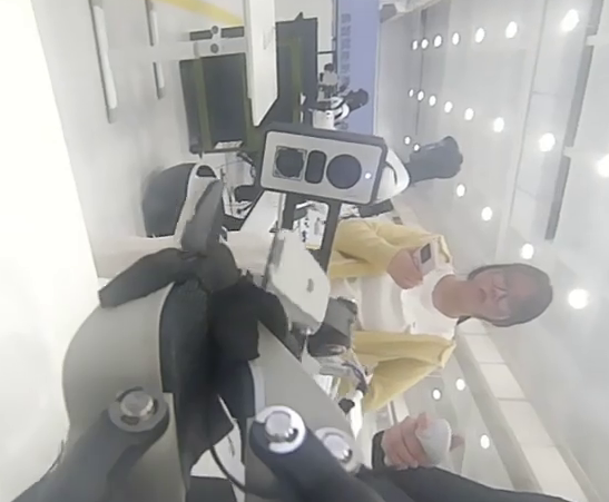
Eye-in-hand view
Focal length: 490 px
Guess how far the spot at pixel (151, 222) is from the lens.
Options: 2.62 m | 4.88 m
2.62 m
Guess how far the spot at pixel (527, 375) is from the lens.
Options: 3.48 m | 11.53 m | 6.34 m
6.34 m
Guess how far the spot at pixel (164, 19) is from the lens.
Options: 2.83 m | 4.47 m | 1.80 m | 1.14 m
2.83 m
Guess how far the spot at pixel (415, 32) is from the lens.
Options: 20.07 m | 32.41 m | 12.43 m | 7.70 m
7.70 m
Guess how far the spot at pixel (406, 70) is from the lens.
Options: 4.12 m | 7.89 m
7.89 m
